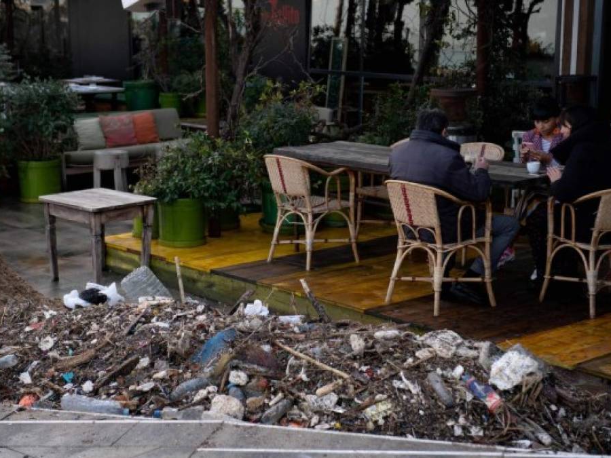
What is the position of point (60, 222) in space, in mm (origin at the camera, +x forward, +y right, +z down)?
(10995, -2662, -66)

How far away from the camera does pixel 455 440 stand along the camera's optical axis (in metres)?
4.61

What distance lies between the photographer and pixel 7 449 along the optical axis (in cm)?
470

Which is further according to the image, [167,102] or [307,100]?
[167,102]

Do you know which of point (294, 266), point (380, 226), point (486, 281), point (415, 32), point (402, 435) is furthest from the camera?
point (415, 32)

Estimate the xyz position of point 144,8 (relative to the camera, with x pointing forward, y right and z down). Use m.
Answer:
(9.82, -1.56, -2.15)

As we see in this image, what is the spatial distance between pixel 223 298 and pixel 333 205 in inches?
44.8

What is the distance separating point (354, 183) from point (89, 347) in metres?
3.06

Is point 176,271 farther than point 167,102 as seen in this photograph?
No

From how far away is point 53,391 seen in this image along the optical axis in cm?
537

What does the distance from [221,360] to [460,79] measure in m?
6.66

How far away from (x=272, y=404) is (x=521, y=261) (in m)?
3.67

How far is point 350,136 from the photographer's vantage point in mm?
10706

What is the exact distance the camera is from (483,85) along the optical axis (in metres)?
10.5

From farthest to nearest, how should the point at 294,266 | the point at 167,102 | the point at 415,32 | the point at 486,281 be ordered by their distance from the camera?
the point at 167,102 → the point at 415,32 → the point at 294,266 → the point at 486,281

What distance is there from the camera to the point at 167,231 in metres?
8.76

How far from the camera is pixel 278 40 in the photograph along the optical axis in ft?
46.7

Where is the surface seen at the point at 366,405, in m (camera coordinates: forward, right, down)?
(4.79, 0.29, 0.84)

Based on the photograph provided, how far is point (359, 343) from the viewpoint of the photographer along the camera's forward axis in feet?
17.1

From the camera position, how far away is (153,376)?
528 cm

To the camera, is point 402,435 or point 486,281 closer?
point 402,435

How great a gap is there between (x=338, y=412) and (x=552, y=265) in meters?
2.74

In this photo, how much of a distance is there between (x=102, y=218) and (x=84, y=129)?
17.1ft
